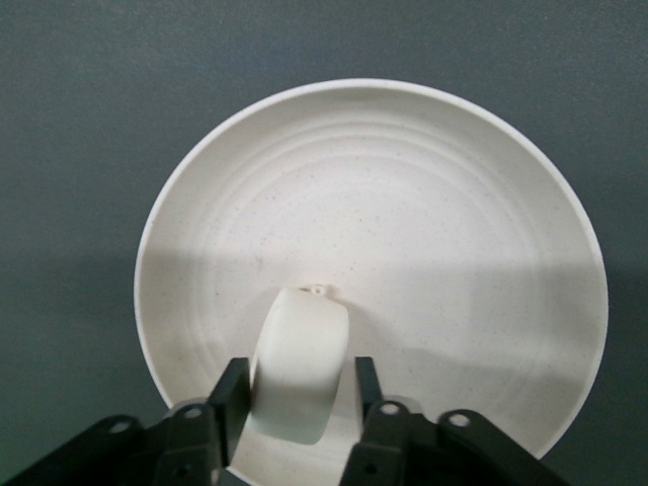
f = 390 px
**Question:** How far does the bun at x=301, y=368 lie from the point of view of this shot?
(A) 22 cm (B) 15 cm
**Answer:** (B) 15 cm

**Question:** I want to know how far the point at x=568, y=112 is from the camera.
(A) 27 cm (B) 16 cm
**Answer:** (B) 16 cm

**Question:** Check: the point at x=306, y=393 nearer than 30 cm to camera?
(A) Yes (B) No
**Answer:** (A) Yes

